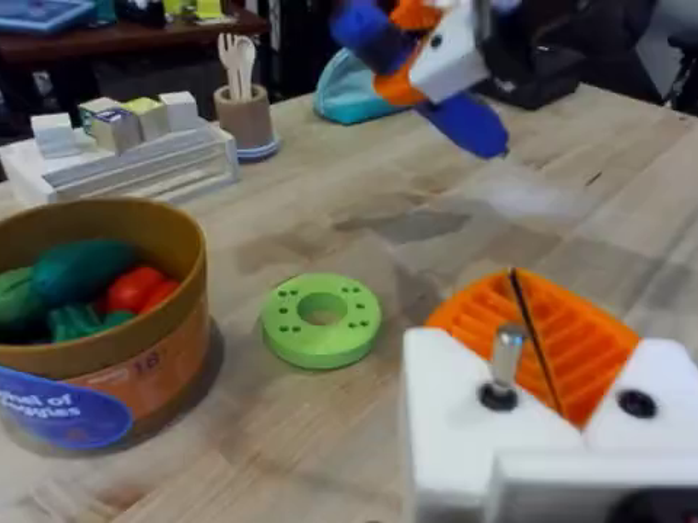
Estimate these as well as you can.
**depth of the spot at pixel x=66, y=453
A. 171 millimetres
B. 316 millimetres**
B

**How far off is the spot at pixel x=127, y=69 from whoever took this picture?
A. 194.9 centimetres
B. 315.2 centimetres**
B

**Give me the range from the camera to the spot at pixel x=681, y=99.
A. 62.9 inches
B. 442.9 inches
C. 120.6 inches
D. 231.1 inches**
A

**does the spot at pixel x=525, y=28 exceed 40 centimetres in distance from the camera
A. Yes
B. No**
B

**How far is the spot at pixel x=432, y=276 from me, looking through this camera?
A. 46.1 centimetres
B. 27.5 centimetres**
A

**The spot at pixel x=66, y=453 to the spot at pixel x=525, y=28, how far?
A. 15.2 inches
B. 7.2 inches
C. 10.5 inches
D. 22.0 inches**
A

